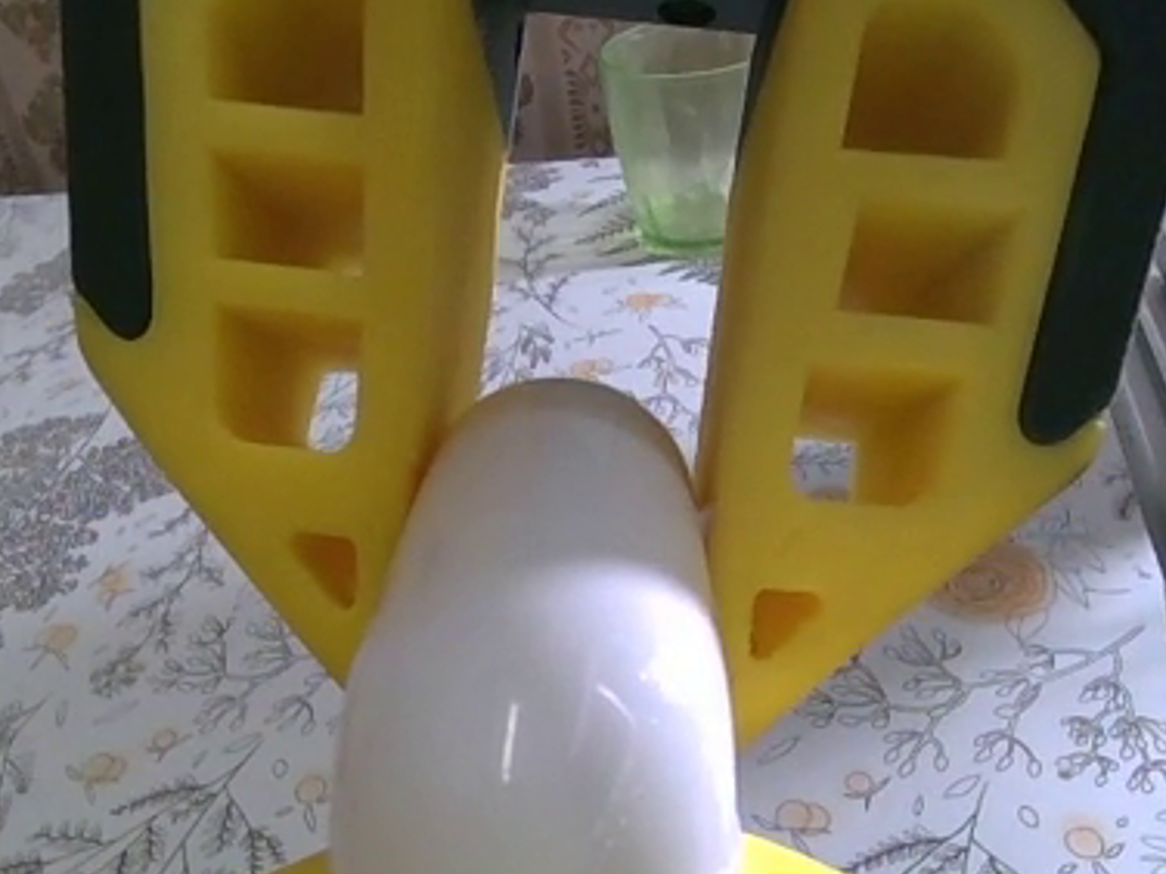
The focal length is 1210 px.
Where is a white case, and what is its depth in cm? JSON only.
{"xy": [541, 748], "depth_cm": 5.8}
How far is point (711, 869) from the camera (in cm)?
6.0
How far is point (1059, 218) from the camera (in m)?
0.078
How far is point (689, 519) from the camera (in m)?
0.082
